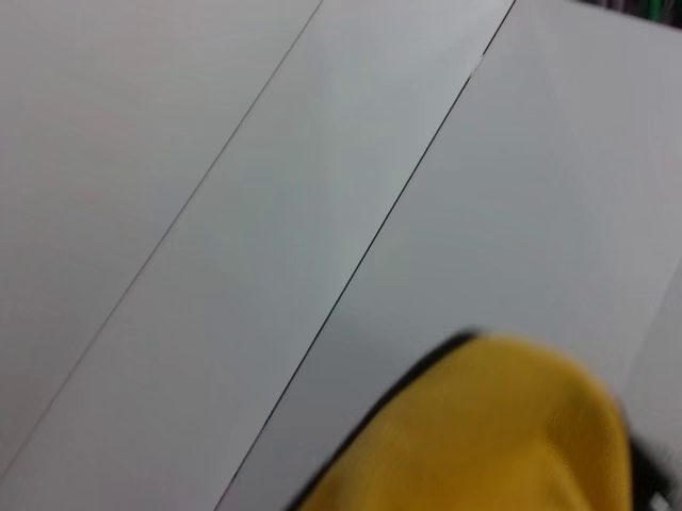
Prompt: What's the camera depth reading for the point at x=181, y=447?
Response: 69.4cm.

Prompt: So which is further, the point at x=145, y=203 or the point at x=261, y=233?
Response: The point at x=261, y=233.

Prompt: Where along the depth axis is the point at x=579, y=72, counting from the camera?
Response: 89.2cm.

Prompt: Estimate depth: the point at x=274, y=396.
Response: 80.1cm.

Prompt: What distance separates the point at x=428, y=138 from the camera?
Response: 88.4cm.

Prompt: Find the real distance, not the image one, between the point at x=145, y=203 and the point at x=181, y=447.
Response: 29.4cm.

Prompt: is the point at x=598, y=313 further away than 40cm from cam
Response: Yes.

